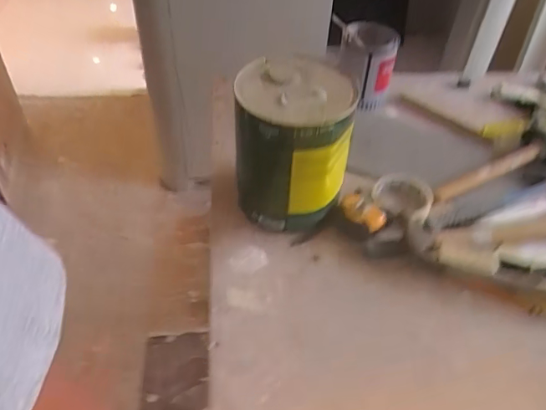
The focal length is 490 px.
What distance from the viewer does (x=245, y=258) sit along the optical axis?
2.240 ft

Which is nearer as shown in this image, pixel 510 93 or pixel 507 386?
pixel 507 386

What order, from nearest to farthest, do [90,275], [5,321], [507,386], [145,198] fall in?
[5,321]
[507,386]
[90,275]
[145,198]

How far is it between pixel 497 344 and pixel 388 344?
13.4 centimetres

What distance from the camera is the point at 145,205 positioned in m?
1.835

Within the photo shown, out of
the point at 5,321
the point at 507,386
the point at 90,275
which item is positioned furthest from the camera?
the point at 90,275

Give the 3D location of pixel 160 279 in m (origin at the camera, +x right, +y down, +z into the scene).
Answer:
(-0.363, 0.243, 1.576)

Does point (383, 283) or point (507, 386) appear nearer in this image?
point (507, 386)

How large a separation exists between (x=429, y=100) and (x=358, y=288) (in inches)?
18.83

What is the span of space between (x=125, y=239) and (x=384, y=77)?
1.093 m

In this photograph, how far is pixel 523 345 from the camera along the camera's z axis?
604 mm

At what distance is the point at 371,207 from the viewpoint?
0.708 meters

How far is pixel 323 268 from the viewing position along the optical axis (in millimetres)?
686

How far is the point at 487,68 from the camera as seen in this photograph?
164.8 cm

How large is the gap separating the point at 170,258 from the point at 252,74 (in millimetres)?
1090

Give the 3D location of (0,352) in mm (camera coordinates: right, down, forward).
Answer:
(-118, 64, 210)

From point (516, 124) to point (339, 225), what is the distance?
419 mm

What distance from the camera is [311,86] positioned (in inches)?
25.13

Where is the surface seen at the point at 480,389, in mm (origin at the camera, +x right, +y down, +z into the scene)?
(242, 215, 566)

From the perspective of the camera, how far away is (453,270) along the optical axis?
2.183 ft

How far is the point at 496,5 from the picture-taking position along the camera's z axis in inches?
56.48

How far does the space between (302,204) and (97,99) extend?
1799mm

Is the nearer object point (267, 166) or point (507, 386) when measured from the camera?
point (507, 386)
